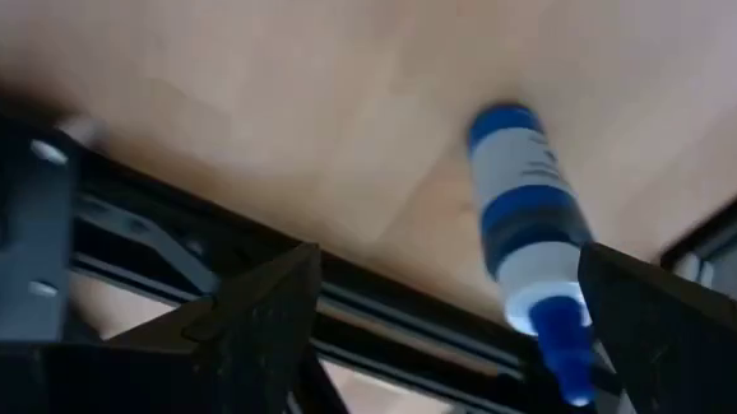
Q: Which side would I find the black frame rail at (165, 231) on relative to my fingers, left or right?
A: left
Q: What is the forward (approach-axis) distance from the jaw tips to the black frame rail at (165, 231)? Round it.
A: around 9 centimeters
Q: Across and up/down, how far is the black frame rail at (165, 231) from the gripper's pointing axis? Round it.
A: 13 centimeters left, then 3 centimeters down
